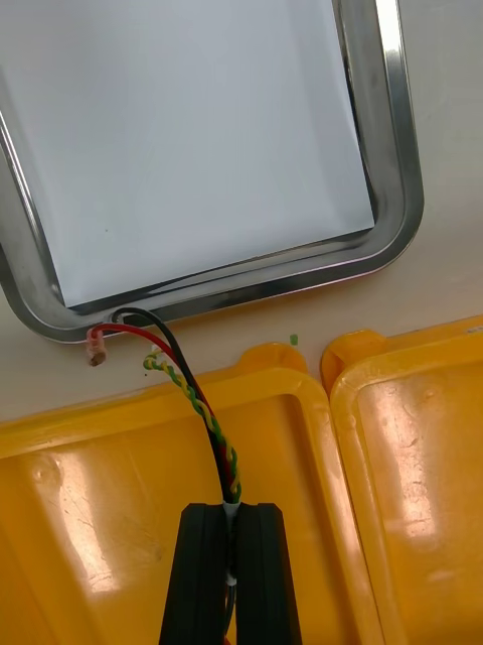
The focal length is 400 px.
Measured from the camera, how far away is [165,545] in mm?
329

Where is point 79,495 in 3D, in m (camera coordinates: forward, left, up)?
(0.321, 0.125, -0.141)

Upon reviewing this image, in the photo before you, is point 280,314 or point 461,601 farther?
point 461,601

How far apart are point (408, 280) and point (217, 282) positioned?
0.421 feet

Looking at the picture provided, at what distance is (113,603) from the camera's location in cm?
34.9

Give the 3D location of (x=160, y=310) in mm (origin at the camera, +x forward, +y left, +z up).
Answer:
(247, 45, 7)

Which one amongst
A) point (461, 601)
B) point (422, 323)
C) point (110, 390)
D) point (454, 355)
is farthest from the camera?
point (461, 601)

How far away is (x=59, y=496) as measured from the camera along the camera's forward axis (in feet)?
1.059

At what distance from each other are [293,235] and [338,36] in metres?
0.115

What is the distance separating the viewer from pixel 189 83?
237mm

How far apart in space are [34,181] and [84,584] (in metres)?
0.333

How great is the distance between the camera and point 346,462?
0.229m

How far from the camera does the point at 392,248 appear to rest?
9.04 inches

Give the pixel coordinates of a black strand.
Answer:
(167, 337)

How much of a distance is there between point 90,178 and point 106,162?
15mm

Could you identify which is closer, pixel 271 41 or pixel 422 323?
pixel 271 41

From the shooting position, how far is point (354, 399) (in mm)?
218

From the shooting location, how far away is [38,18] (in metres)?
0.231
